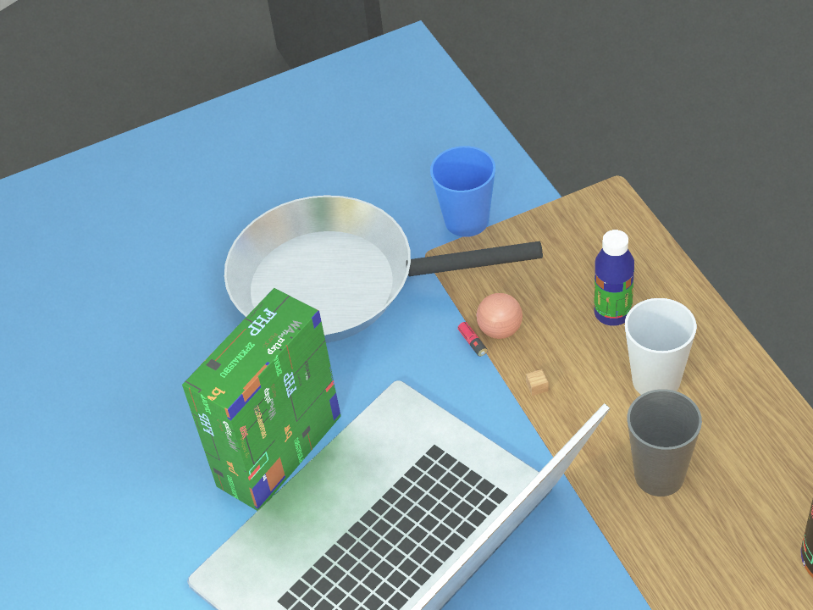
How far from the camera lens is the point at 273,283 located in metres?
1.90

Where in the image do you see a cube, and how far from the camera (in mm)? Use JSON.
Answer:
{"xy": [537, 382], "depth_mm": 1740}

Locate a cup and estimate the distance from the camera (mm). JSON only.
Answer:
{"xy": [461, 176], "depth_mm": 1930}

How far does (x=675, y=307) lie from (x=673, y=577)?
31.4cm

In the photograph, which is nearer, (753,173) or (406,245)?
(406,245)

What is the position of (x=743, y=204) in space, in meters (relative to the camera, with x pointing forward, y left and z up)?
(3.118, -0.720, 0.215)

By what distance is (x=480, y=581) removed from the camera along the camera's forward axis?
1.60 metres

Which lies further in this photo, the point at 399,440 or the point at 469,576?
the point at 399,440

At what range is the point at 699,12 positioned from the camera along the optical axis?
3533mm

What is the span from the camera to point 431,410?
174.0 cm

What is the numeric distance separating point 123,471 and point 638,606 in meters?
0.62

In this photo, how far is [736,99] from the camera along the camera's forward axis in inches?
130.97

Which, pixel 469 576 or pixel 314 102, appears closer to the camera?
pixel 469 576

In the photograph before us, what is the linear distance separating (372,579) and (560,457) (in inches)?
11.48

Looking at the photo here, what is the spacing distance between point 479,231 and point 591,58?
1642 millimetres

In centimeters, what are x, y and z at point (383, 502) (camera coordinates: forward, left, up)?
(166.1, 2.7, -22.5)

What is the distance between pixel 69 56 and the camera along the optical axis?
3.63 meters

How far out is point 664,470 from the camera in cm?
159.6

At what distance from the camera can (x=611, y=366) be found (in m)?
1.77
